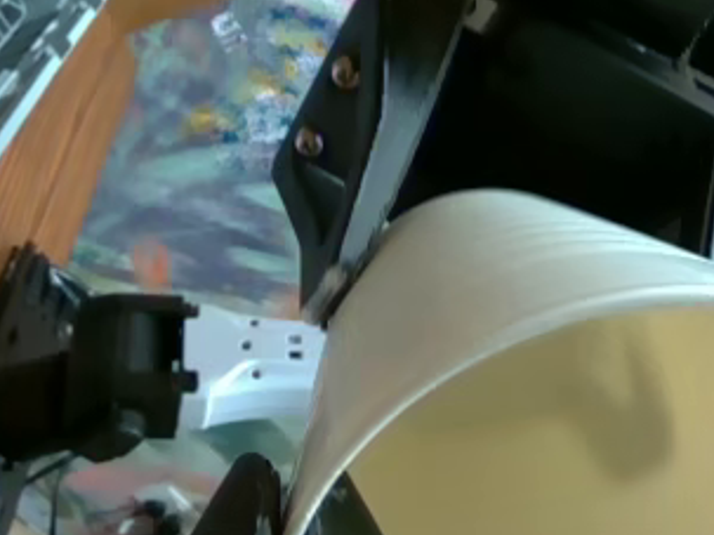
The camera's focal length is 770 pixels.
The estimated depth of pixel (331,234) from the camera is 14.8 centimeters.
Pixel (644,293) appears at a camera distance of 8.1 centimeters.
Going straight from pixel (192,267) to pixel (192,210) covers 10.2 centimeters.
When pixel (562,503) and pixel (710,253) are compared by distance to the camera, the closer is pixel (562,503).
